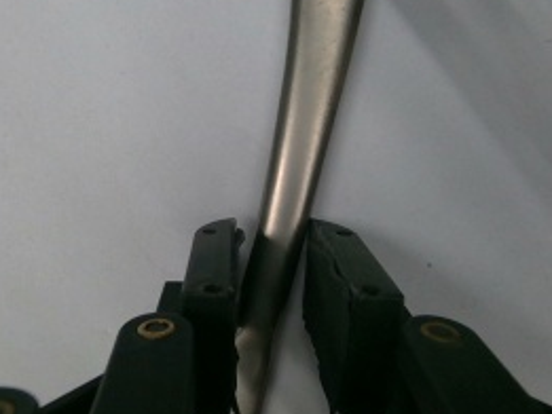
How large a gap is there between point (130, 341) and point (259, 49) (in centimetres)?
7.2

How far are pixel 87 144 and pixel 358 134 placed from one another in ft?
0.21

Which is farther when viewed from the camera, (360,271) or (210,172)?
(210,172)

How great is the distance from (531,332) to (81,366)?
106 mm

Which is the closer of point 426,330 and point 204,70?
point 426,330

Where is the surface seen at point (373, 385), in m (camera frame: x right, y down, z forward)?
(0.014, 0.027, 0.070)

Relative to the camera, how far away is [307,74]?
0.346 ft

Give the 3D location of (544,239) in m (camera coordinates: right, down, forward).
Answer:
(0.058, 0.007, 0.107)

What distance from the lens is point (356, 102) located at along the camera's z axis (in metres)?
0.11

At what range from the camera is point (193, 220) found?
108 mm

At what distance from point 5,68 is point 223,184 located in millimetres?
62

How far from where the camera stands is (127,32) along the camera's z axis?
107 millimetres

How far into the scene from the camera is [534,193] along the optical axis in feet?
0.35

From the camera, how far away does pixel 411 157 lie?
10.7cm

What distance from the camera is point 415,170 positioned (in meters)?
0.11

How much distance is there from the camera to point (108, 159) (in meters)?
0.11

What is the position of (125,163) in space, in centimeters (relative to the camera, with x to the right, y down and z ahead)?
(-3.6, -1.0, 10.8)

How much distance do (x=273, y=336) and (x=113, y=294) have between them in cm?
4.1

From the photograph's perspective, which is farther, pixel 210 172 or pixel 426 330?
pixel 210 172

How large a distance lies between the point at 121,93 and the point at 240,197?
0.124 feet

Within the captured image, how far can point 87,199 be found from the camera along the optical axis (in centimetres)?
10.8
